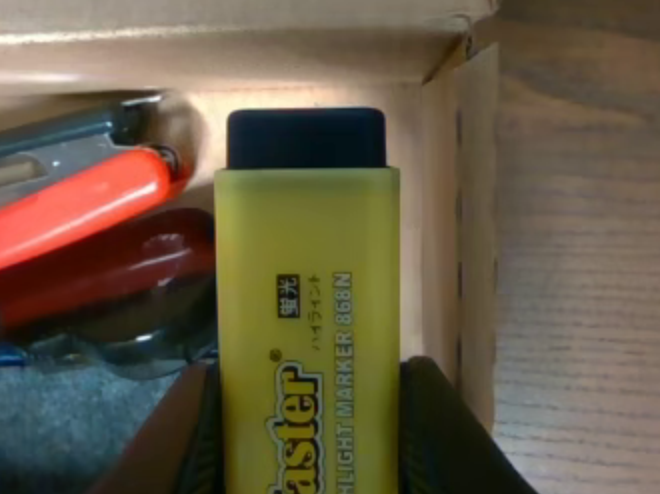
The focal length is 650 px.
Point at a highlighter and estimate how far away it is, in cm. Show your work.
Location: (307, 185)
Opposite edges: (219, 321), (399, 321)
Size in the image = 399 - 219 = 180 px
Physical size ≈ 2.3 cm
Depth = focal length · physical size / size in the image = 650 · 2.3 / 180 = 8.3 cm
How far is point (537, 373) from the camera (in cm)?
19.0
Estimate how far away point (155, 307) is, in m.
0.17
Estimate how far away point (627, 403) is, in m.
0.19
